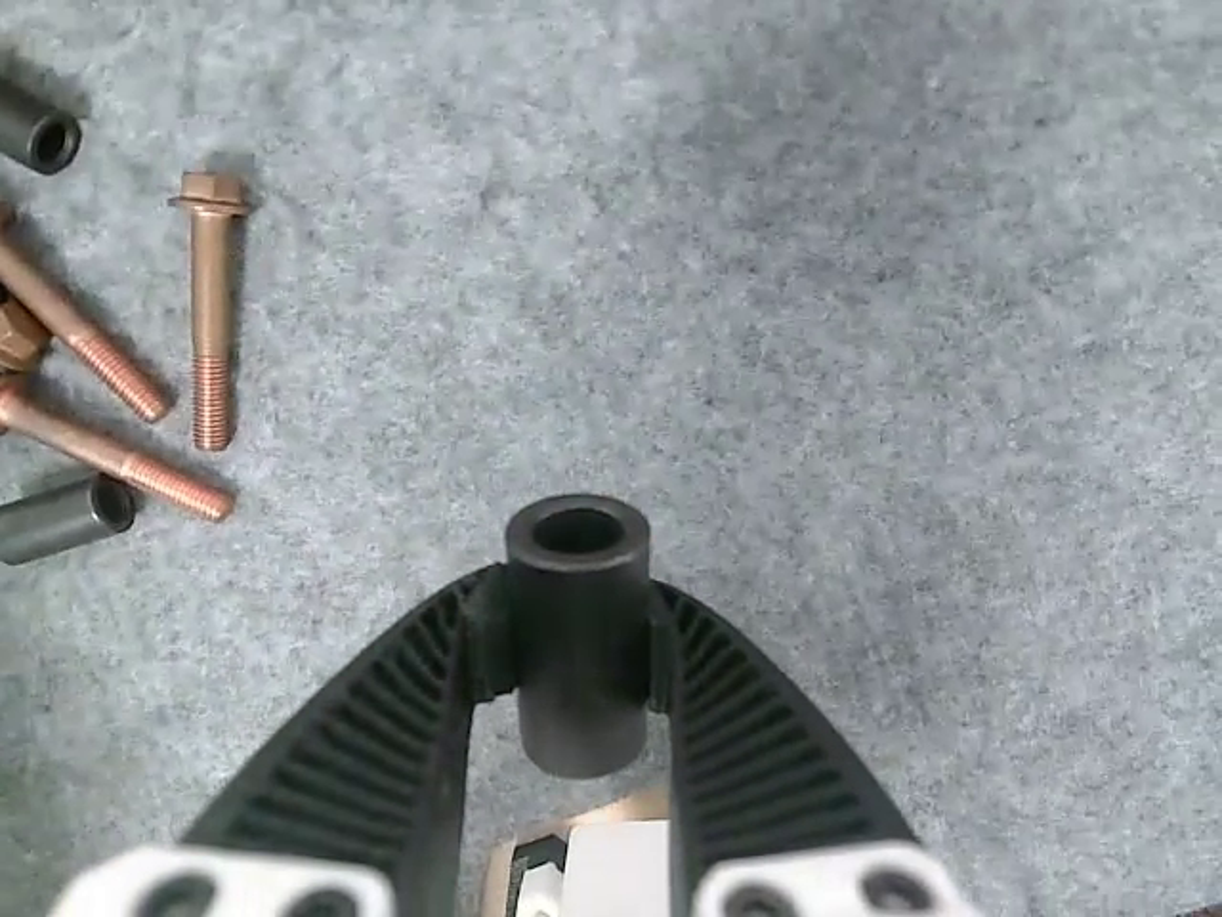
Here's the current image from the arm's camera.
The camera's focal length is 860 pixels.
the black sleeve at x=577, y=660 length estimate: 4.3 cm.
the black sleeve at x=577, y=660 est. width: 2.6 cm.
